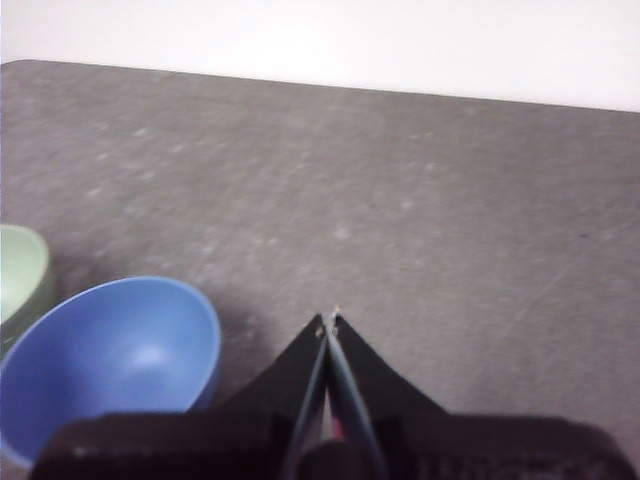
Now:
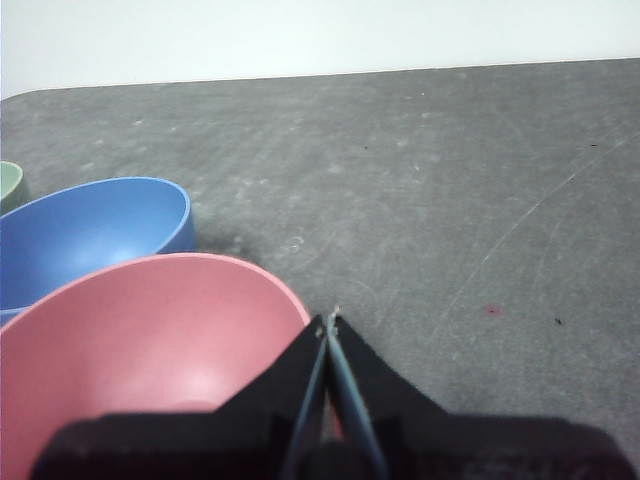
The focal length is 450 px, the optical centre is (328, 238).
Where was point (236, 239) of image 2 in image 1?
[249, 320]
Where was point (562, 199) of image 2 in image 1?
[551, 307]
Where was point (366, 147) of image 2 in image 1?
[373, 206]
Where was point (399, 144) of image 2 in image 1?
[406, 206]
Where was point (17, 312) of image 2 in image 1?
hidden
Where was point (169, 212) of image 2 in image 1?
[193, 316]
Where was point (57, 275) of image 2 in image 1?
[87, 366]
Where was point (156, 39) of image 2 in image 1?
[157, 26]
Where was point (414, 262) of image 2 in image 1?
[414, 372]
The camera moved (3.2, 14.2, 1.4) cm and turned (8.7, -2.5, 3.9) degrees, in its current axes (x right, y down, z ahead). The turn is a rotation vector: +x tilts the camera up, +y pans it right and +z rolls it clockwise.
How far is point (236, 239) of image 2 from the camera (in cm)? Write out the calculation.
In image 1: (249, 320)
Lens distortion: small
With the camera's turn undone = (249, 320) rotated by (-8.7, 2.5, -3.9) degrees = (275, 397)
Shift in y = 397 - 239 = 158 px
Pixels from centre = 397 - 238 = 159 px
Depth = (focal length * move down - pixels from centre * move ahead) / shift = (450 * 14.2 - 159 * 1.4) / 158 = (6390 - 222.6) / 158 = 6167.4 / 158 = 39.0 cm
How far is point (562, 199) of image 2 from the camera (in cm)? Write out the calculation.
In image 1: (551, 307)
Lens distortion: small
With the camera's turn undone = (551, 307) rotated by (-8.7, 2.5, -3.9) degrees = (591, 364)
Shift in y = 364 - 199 = 165 px
Pixels from centre = 364 - 238 = 126 px
Depth = (focal length * move down - pixels from centre * move ahead) / shift = (450 * 14.2 - 126 * 1.4) / 165 = (6390 - 176.4) / 165 = 6213.6 / 165 = 37.7 cm
